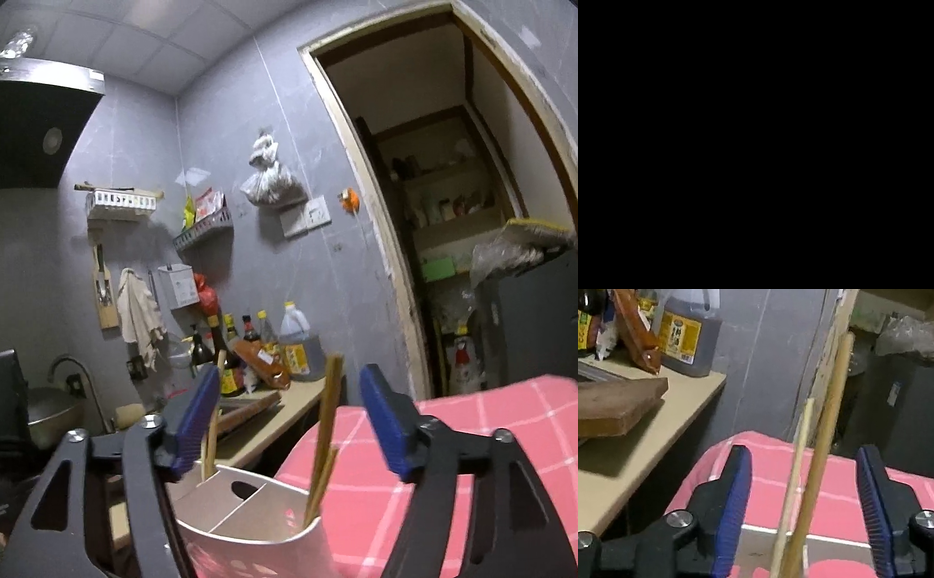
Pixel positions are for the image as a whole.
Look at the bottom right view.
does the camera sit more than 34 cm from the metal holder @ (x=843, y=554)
no
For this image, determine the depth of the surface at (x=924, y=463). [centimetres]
I'd estimate 124.8 cm.
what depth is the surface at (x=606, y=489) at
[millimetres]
That's 335 mm.
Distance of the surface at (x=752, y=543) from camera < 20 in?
yes
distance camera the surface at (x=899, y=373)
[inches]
48.3 in from the camera.
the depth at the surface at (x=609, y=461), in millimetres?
About 382 mm.
